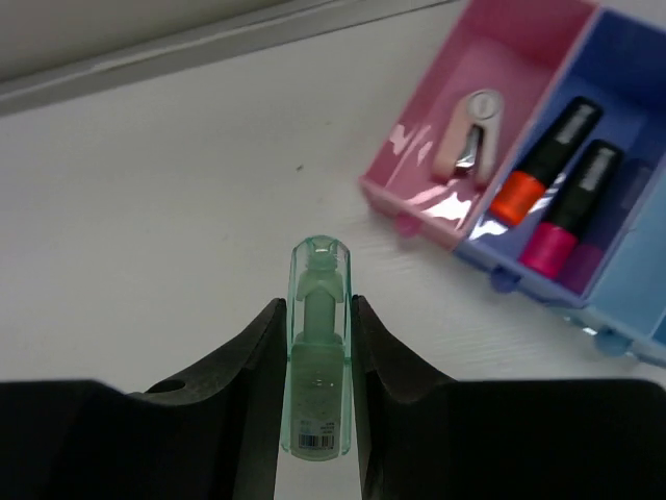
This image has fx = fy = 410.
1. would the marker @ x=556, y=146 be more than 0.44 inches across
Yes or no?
Yes.
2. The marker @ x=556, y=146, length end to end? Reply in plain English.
That's around 4.2 inches.
